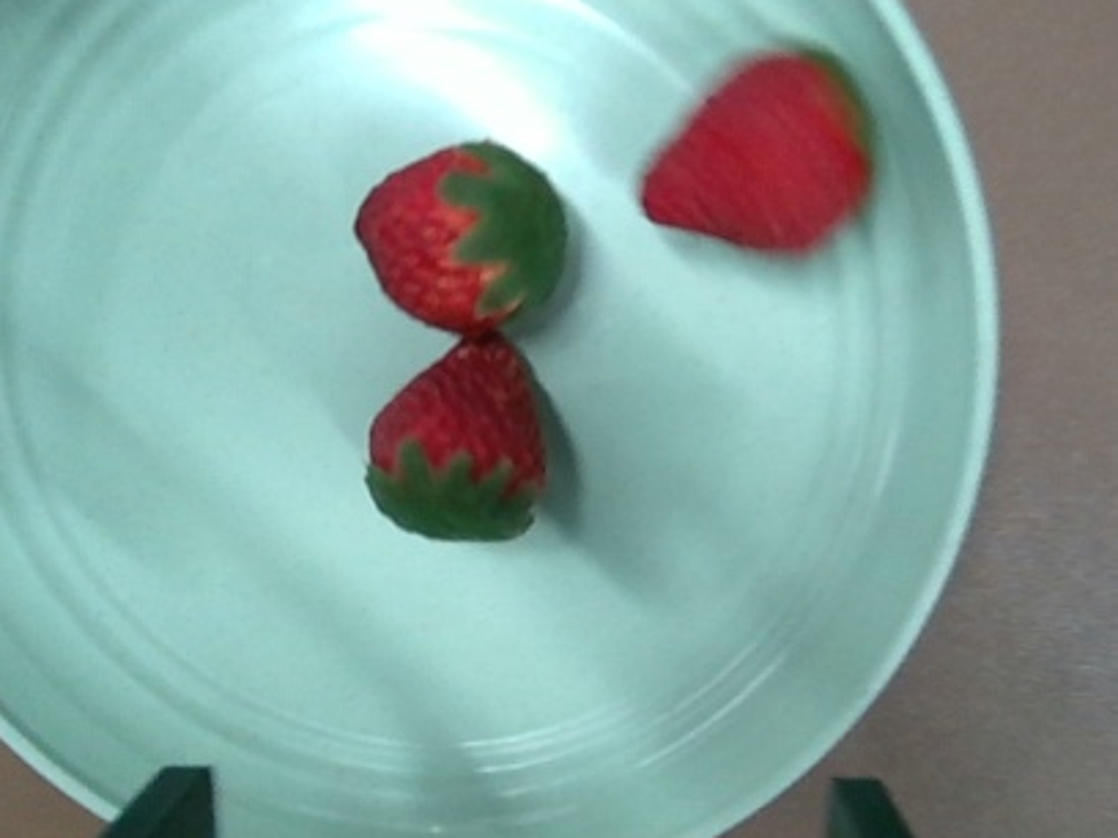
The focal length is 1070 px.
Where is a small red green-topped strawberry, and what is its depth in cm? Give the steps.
Pixel: (456, 445)
Edges: (456, 346), (456, 538)
Span in the image = 538 − 346 = 192 px
Real span ≈ 3.3 cm
Distance = focal length × real span / span in the image = 1070 × 3.3 / 192 = 18.4 cm
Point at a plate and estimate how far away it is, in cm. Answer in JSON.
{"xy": [108, 349], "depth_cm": 20.0}
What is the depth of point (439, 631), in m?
0.207
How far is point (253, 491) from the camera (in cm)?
20.4
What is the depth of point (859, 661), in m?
0.185
